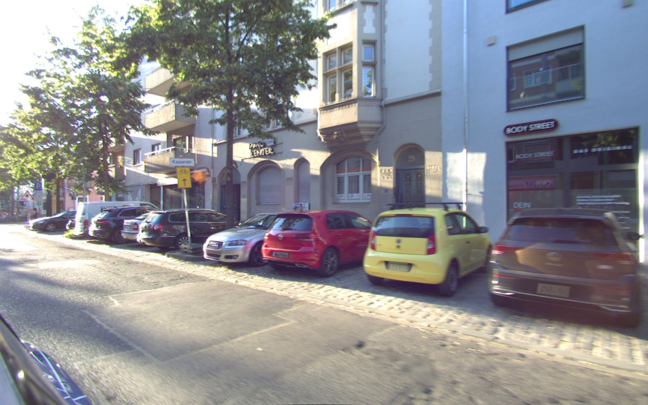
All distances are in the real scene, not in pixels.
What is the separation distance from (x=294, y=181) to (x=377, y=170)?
4.63m

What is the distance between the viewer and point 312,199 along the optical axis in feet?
51.2

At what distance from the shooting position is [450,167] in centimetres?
1150

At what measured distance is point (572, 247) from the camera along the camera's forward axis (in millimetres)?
4107

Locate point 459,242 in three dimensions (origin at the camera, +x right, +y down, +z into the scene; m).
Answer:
(2.43, 0.69, 5.84)

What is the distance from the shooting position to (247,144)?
18879 mm

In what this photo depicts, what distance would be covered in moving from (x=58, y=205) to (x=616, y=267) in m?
33.0

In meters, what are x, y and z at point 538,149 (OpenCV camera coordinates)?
(6.43, -1.48, 9.88)

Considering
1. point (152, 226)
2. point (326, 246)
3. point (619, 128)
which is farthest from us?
point (152, 226)

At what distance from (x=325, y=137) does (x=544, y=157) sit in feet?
26.1

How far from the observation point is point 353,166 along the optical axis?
15066mm

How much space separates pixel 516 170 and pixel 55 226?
92.6 ft

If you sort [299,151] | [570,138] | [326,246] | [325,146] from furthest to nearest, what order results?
[299,151] → [325,146] → [570,138] → [326,246]

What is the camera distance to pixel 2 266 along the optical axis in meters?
9.31

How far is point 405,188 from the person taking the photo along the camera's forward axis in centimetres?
1284

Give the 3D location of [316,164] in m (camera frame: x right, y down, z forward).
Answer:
(-0.12, -1.66, 15.49)

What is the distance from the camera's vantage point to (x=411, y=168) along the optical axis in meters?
12.6

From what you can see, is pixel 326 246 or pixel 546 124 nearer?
pixel 326 246

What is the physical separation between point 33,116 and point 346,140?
1528 cm

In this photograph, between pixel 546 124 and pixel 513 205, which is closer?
pixel 546 124

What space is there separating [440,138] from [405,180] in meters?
2.00

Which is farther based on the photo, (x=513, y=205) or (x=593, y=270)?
(x=513, y=205)

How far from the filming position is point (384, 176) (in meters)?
13.1
